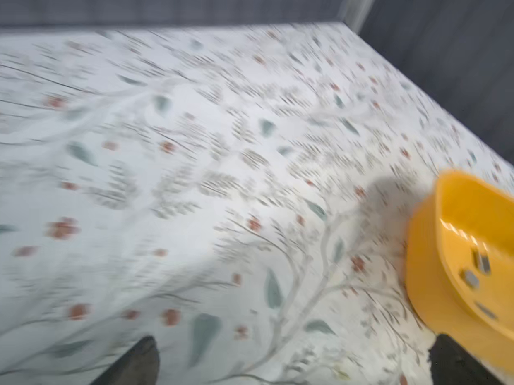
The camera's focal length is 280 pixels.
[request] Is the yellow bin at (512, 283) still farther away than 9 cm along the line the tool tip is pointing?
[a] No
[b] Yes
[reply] [b]
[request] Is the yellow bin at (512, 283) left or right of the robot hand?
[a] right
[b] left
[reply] [a]
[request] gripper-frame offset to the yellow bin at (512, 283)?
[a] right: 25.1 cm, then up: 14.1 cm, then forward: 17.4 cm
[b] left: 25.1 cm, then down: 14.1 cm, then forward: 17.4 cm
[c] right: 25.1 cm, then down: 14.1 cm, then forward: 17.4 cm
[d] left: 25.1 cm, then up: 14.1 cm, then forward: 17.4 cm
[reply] [c]
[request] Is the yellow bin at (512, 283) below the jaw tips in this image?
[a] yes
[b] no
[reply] [b]
